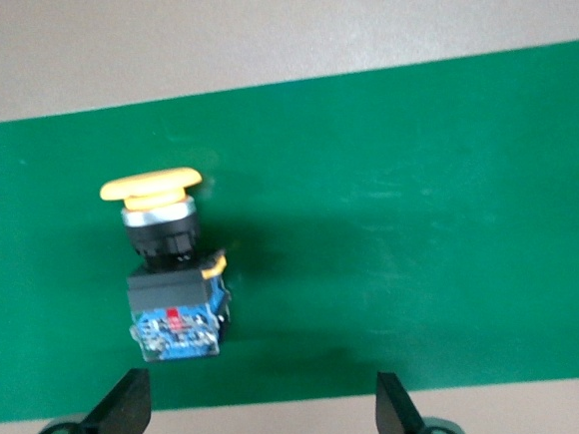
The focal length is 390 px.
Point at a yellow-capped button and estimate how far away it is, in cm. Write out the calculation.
Position in the image: (153, 190)
Opposite edges: (104, 200), (201, 180)
Span in the image = sqrt((201 - 104)^2 + (200 - 180)^2) = 99 px
Real span ≈ 4.0 cm
Depth = focal length * real span / span in the image = 390 * 4.0 / 99 = 15.8 cm
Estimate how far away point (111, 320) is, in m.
0.188
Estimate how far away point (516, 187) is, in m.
0.164
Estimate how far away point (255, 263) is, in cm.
17.7
